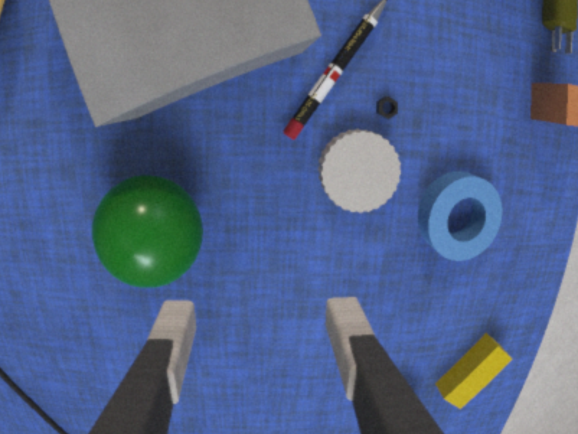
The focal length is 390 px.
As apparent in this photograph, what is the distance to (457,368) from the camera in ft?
1.02

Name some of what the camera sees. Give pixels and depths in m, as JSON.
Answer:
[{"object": "box", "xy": [172, 25], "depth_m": 0.153}, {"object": "block", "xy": [561, 104], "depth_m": 0.217}, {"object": "pen", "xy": [333, 71], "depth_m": 0.226}, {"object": "cap", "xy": [359, 170], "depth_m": 0.241}, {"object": "nut", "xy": [392, 107], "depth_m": 0.242}, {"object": "ball", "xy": [147, 231], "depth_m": 0.189}]

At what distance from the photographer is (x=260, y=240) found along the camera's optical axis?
0.866ft

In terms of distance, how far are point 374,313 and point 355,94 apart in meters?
0.16

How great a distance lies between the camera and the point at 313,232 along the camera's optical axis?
0.27m

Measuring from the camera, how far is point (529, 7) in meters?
0.23

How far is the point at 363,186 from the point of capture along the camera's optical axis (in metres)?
0.24

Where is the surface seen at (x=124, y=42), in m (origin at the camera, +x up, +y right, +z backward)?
(0.078, -0.073, -0.152)

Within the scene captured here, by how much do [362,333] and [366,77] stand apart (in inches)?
7.55

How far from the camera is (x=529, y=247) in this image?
288 mm

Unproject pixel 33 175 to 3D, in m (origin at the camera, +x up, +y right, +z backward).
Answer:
(0.030, -0.179, -0.235)

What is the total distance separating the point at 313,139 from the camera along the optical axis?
247mm

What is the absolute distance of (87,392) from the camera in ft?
0.96
